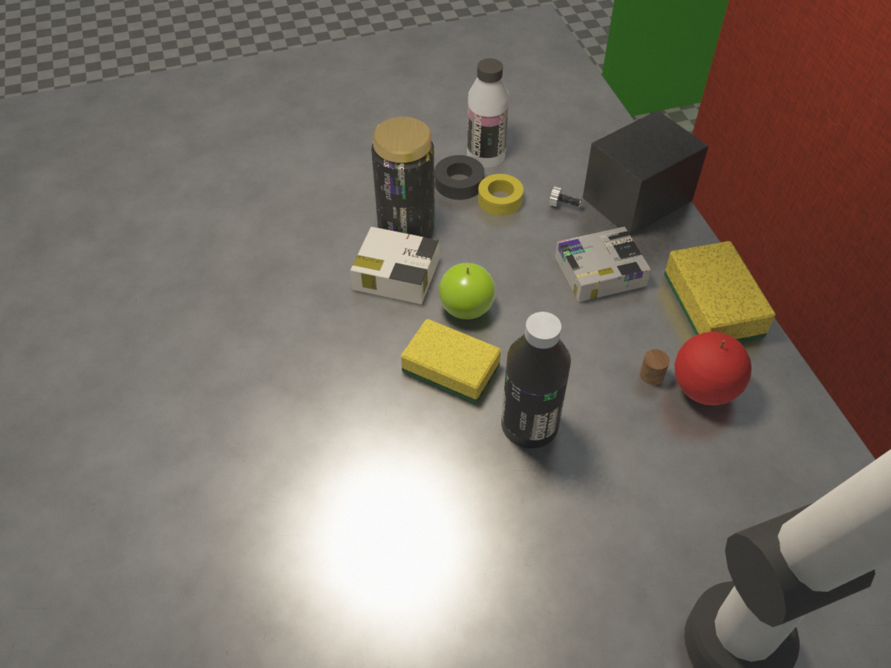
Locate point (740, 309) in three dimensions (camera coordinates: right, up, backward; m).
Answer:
(0.307, 0.026, -0.904)

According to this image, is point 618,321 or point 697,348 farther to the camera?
point 618,321

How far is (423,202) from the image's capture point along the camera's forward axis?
967 mm

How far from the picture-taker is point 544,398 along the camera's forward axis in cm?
77.6

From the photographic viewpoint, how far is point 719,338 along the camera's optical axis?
0.844 m

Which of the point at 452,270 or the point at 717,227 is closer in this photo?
the point at 452,270

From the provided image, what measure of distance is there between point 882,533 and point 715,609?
26.8 centimetres

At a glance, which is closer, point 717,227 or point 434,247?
point 434,247

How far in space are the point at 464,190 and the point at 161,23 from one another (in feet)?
7.784

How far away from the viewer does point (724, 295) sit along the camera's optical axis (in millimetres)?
916

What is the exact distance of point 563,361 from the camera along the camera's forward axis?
29.95 inches

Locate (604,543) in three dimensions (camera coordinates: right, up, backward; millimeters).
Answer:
(143, -188, -781)

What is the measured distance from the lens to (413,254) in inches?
37.79

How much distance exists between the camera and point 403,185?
936mm

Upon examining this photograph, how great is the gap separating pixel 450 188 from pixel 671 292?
29.0 cm

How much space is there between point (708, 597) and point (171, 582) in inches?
17.96

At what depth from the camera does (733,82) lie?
1.494 m

